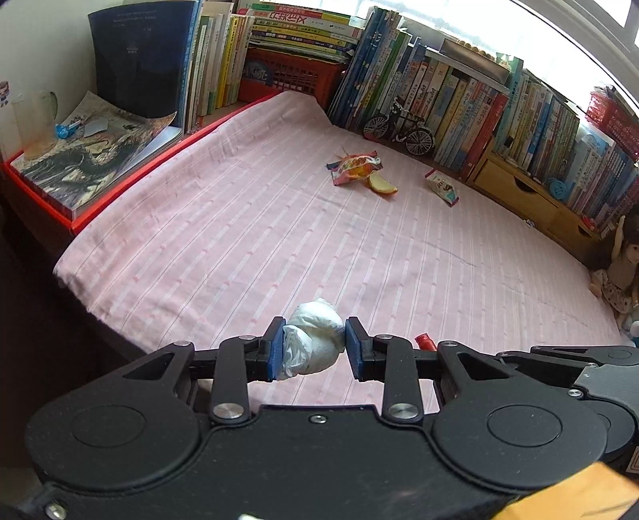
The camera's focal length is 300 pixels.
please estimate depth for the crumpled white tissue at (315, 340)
The distance between the camera and the crumpled white tissue at (315, 340) comes out to 0.140 metres.
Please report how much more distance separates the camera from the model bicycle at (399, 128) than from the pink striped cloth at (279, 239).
The difference in camera distance, the model bicycle at (399, 128) minus the pink striped cloth at (279, 239), is 0.259 metres.
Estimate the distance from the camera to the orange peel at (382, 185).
From where the picture was taken, the orange peel at (382, 185) is about 0.476 metres away.
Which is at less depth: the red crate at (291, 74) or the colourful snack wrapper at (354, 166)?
Depth-wise, of the red crate at (291, 74) and the colourful snack wrapper at (354, 166), the nearer is the colourful snack wrapper.
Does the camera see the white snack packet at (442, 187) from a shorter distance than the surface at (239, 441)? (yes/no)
No.
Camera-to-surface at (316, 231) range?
From the viewpoint of this photo, the surface at (316, 231) is 0.377 metres away.
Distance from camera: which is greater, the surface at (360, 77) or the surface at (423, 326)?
Seen from the camera, of the surface at (360, 77) and the surface at (423, 326) the further one is the surface at (360, 77).
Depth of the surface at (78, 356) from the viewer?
The distance between the camera and the surface at (78, 356) comes out to 0.566 metres.
